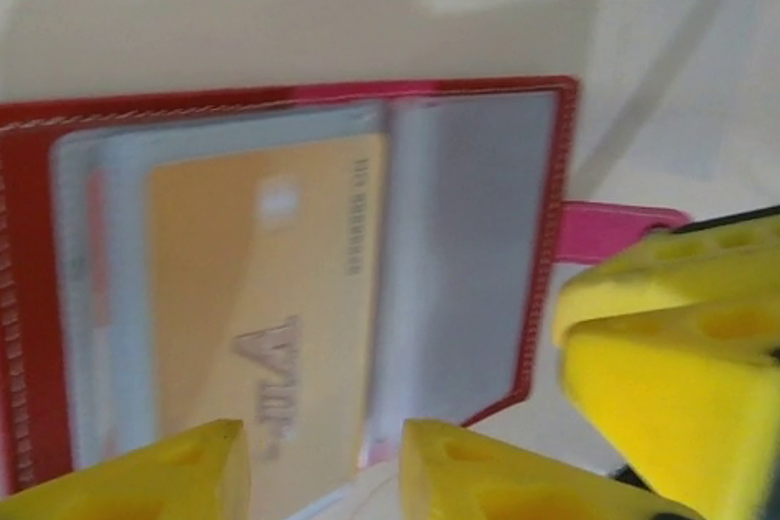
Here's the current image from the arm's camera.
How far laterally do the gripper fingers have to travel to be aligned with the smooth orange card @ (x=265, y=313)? 1.1 centimetres left
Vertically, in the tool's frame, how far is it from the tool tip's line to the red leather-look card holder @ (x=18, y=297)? 1.8 centimetres up
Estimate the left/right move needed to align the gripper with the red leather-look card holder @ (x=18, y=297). 4.6 centimetres left
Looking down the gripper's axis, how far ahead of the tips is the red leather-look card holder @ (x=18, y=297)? About 1.3 centimetres
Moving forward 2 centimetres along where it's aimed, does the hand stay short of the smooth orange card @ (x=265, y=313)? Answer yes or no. Yes
